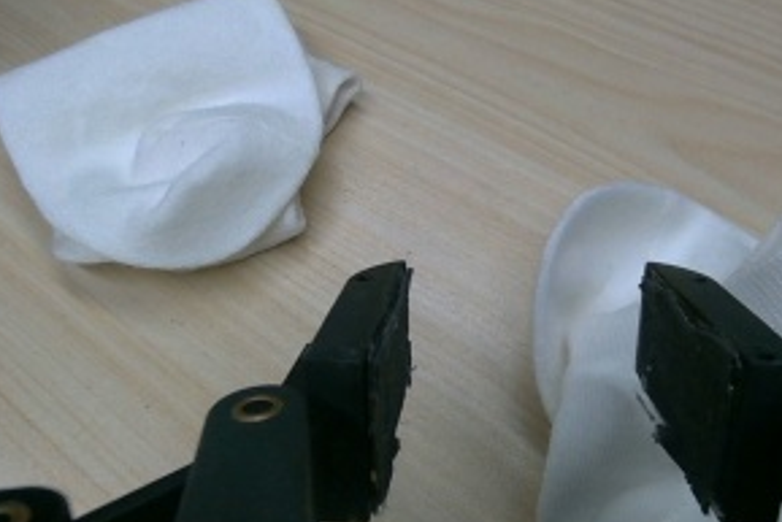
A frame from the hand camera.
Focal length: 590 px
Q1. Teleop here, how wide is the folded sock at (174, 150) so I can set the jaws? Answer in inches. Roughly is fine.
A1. Best guess: 4 in.

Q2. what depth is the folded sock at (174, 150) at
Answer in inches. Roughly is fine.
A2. That's 6 in.

